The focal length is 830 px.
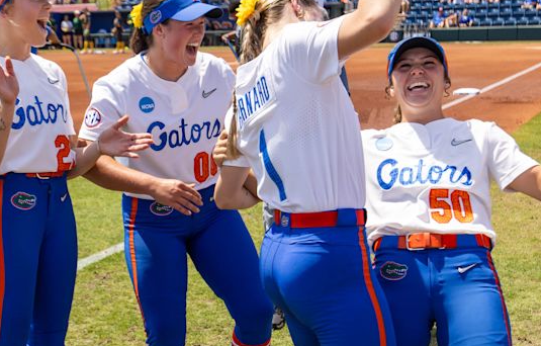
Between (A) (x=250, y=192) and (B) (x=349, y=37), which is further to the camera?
(A) (x=250, y=192)

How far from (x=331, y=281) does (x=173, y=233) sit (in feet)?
5.25

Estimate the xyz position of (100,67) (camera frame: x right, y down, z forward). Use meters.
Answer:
(-5.75, -3.58, 28.24)

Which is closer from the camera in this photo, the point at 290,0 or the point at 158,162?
the point at 290,0

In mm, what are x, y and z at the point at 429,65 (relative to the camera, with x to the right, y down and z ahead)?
(724, -491, 3808)

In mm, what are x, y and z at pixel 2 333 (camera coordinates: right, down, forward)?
(-1238, 740, 3851)

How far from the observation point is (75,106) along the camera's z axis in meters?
17.1

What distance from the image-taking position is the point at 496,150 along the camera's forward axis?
3.60 m

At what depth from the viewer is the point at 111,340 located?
5.82 m

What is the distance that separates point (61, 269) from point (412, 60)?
1.96 meters

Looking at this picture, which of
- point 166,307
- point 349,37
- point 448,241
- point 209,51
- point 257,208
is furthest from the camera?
point 209,51

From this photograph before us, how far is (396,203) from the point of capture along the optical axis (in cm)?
356

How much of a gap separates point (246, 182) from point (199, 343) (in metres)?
2.41

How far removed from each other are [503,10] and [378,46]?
7165 mm

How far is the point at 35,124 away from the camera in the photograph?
4.00m

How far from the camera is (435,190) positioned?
3.51 meters

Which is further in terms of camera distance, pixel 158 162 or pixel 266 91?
pixel 158 162

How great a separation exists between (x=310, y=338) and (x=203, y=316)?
316 centimetres

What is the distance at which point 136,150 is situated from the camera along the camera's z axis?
4.06 metres

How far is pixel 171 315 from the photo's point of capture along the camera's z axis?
13.9 ft

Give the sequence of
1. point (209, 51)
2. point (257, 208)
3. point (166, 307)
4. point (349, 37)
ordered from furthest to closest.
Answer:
point (209, 51), point (257, 208), point (166, 307), point (349, 37)

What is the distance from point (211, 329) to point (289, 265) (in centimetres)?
312

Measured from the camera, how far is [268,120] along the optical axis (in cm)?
307
